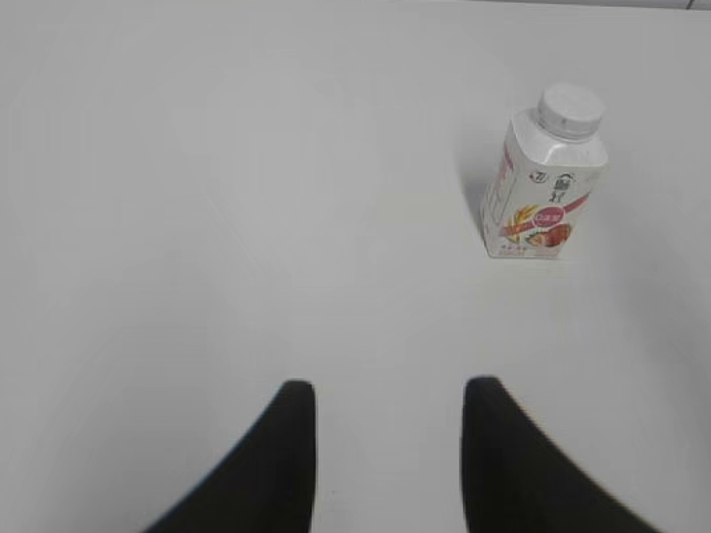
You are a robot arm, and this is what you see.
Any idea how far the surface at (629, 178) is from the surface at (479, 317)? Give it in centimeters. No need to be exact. 18 cm
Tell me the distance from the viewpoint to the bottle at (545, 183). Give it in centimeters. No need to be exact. 34 cm
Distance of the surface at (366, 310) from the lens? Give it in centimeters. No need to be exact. 36 cm
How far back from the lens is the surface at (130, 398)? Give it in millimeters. 315 mm
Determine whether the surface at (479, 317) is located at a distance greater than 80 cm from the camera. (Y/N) N
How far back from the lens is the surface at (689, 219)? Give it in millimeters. 422 mm
